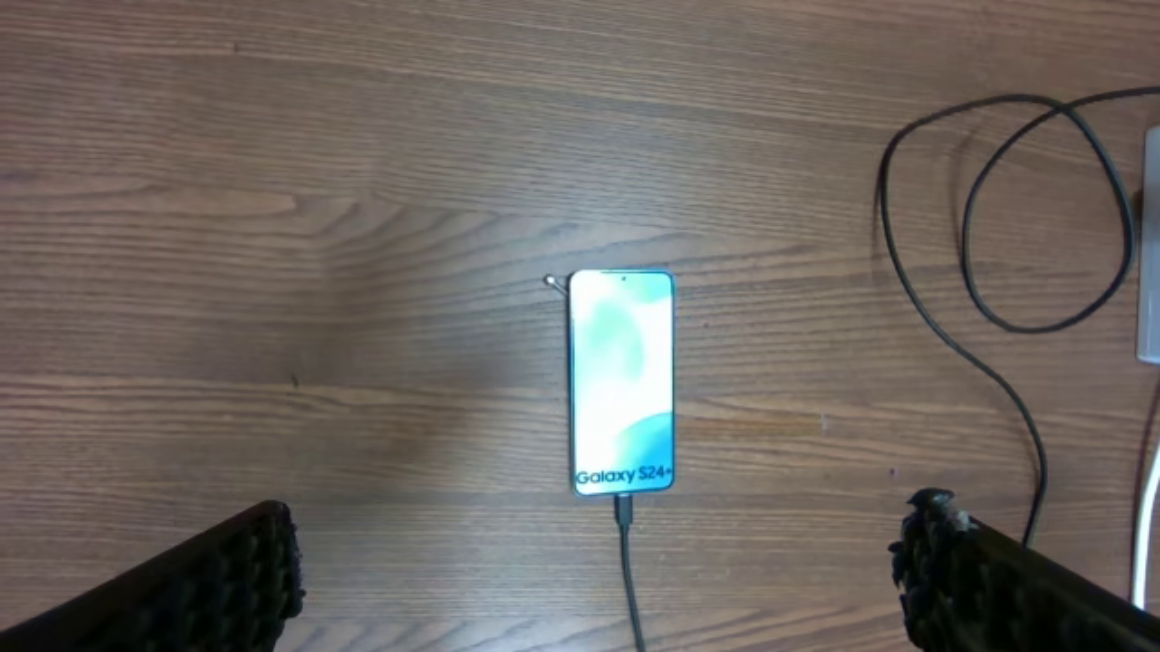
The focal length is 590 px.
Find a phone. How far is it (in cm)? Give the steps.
Location: (622, 325)
Edge pixels: (621, 270), (621, 493)
Size in pixels = 493 - 270 = 223 px
Physical size: about 15.7 cm
Depth = focal length * physical size / size in pixels = 590 * 15.7 / 223 = 41.5 cm
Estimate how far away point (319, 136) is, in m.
0.382
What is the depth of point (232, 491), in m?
0.378
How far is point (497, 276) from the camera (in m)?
0.406
